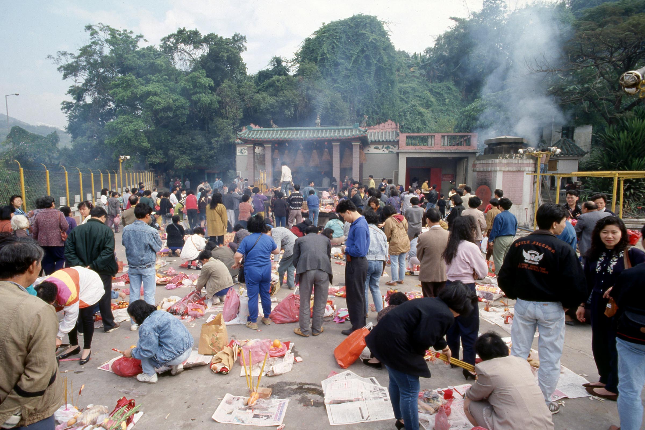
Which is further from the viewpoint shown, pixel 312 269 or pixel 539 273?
pixel 312 269

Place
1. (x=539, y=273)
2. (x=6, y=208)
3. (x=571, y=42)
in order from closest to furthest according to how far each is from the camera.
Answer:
(x=539, y=273) < (x=6, y=208) < (x=571, y=42)

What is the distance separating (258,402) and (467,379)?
2.03m

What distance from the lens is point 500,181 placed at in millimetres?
14875

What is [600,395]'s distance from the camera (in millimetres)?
3361

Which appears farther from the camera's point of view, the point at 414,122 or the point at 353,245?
the point at 414,122

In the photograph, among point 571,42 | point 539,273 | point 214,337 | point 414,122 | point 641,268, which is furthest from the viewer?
point 414,122

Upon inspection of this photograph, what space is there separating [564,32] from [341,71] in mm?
13366

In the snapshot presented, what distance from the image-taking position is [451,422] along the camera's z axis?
9.90 ft

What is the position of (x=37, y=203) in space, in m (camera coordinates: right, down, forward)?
(-4.23, -0.17, 5.64)

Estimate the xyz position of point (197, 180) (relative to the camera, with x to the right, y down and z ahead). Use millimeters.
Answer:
(-9085, -2483, 27500)

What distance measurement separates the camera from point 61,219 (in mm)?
5699

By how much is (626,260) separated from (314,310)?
3.23 meters

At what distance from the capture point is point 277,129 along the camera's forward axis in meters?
19.6

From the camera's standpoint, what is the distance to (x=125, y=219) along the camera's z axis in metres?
8.13

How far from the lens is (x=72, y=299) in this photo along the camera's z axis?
3.84 metres

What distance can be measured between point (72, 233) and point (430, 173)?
18.7 m

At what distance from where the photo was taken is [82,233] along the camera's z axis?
461 centimetres

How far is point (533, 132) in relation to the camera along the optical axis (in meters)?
20.5

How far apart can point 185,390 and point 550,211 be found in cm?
366

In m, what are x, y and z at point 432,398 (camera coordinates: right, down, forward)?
(0.96, 1.60, 3.31)

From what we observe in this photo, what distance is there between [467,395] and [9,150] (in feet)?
95.3

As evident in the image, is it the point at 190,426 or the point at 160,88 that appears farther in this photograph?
the point at 160,88
